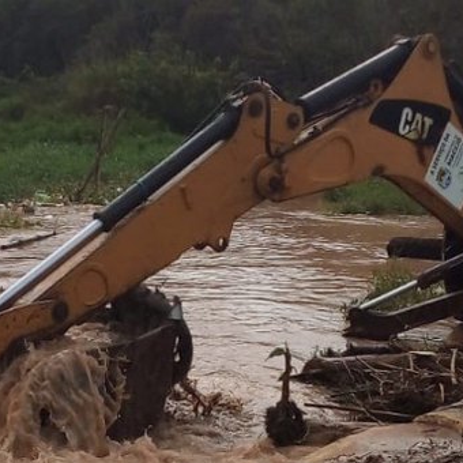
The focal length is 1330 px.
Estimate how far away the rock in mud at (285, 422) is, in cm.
659.0
